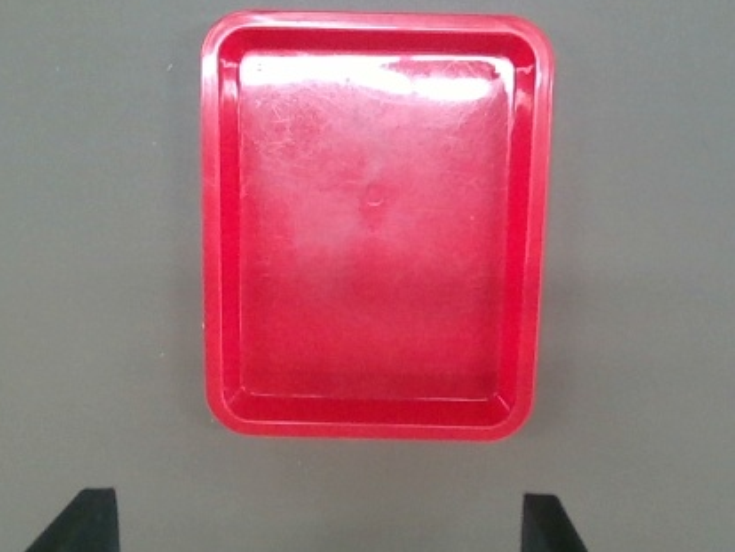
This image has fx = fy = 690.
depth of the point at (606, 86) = 53.5 centimetres
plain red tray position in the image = (377, 229)
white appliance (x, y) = can't see any white appliance
